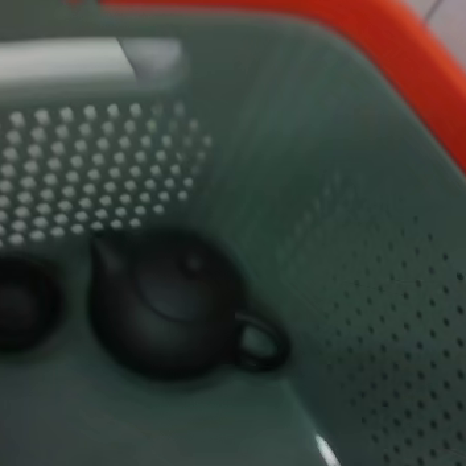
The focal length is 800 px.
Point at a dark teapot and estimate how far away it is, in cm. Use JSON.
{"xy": [169, 312], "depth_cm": 37.2}
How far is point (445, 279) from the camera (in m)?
0.328
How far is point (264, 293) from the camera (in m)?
0.433
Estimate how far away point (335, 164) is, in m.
0.365
